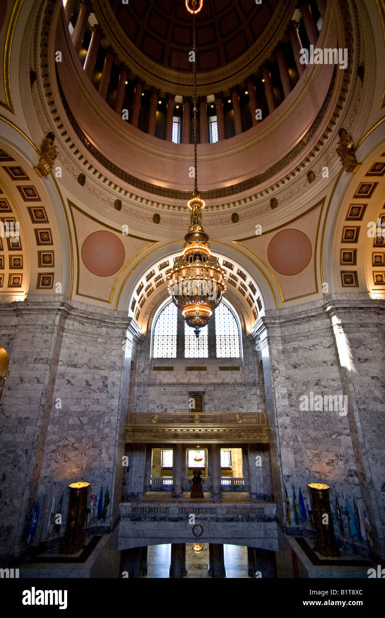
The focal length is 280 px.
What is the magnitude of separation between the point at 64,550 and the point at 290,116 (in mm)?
15806

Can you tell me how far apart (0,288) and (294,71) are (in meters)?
14.5

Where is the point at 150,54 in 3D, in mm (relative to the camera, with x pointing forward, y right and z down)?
(13305, -2036, -12184)

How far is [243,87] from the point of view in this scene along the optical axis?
42.5 ft

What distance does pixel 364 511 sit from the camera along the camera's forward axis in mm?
7516

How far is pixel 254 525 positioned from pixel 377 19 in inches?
552

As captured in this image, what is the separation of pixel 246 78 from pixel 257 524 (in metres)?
18.3

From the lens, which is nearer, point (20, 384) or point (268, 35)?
point (20, 384)

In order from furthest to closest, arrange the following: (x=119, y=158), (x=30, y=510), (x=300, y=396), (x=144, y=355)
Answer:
(x=144, y=355) > (x=119, y=158) > (x=300, y=396) > (x=30, y=510)

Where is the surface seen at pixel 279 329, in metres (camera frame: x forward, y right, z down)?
(10.51, 3.29, 0.77)

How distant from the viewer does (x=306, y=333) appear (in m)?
9.88

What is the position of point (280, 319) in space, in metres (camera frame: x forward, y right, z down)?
(10.48, 3.33, 0.41)

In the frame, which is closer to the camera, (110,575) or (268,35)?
(110,575)

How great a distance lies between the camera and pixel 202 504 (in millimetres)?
9945

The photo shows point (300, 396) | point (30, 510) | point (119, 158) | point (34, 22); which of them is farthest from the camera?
point (119, 158)

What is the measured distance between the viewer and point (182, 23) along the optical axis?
537 inches

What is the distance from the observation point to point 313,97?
31.4ft

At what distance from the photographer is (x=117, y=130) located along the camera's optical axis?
37.4 ft

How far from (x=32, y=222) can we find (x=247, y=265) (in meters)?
7.98

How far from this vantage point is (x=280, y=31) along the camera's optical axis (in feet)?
37.9

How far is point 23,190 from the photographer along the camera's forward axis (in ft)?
28.3

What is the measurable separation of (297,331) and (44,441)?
29.7ft

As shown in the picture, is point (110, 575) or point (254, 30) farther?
point (254, 30)
